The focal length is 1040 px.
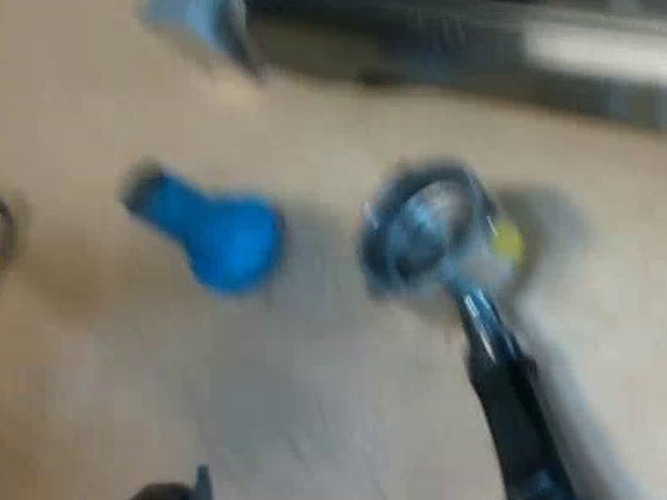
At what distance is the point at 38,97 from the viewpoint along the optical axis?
25.43 inches

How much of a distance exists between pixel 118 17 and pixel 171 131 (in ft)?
0.358

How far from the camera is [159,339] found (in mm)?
504

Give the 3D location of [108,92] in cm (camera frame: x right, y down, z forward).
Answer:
(-12.5, -8.7, 61.0)

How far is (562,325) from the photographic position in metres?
0.384

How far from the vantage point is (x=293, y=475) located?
0.426m

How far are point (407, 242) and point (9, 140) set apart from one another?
13.01 inches

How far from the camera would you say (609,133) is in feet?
1.336

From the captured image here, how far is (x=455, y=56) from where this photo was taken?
16.92 inches

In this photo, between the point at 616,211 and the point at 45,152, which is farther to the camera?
the point at 45,152

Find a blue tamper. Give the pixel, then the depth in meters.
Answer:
(210, 227), 0.476 meters

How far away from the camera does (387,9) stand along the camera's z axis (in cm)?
43.6

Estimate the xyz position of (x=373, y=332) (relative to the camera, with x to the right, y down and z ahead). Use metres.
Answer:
(0.016, 0.034, 0.433)

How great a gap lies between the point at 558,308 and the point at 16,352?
1.003 feet

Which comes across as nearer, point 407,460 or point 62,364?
point 407,460

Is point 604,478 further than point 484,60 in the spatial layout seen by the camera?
No

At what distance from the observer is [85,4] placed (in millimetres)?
660

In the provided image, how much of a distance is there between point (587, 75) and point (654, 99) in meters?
0.026
